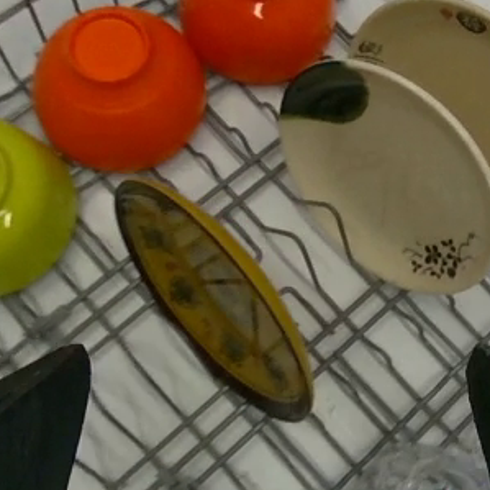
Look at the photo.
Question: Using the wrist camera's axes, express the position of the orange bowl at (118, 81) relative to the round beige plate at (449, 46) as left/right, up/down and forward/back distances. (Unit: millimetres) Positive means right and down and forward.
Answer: -186, 13, 20

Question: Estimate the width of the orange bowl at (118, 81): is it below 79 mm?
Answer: No

